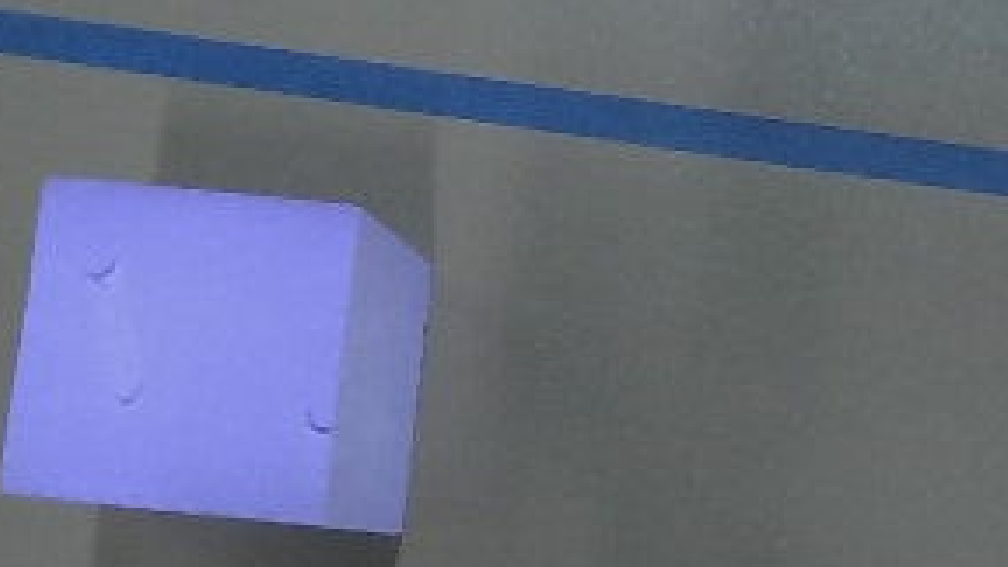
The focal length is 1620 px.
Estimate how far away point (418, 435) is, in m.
0.357
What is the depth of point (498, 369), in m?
0.358
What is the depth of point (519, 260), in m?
0.360
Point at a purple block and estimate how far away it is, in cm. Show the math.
Location: (222, 341)
Edge pixels: (22, 334), (419, 373)
Size in the image = sqrt((419 - 22)**2 + (373 - 334)**2) = 399 px
Physical size ~ 7.9 cm
Depth = focal length * physical size / size in the image = 1620 * 7.9 / 399 = 32.1 cm
